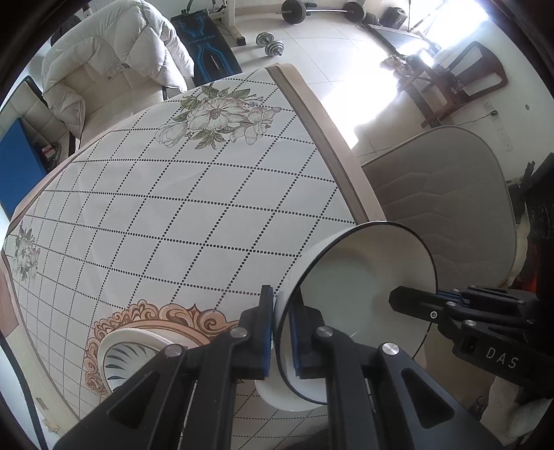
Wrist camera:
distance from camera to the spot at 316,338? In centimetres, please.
roughly 7.3 centimetres

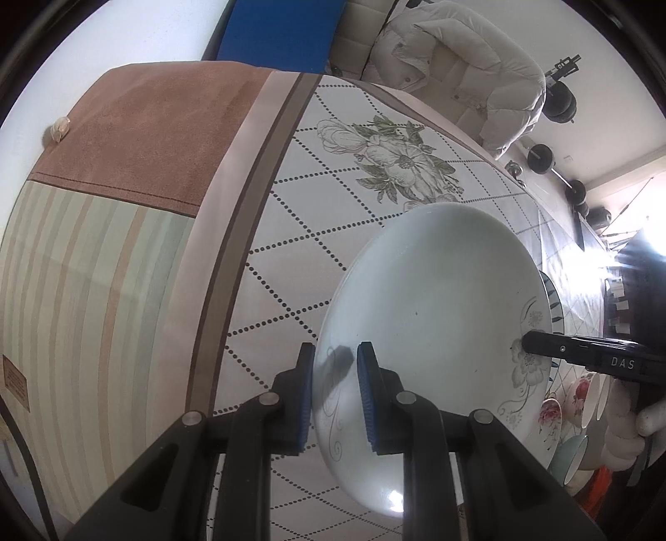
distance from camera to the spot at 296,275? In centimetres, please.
roughly 20.5 centimetres

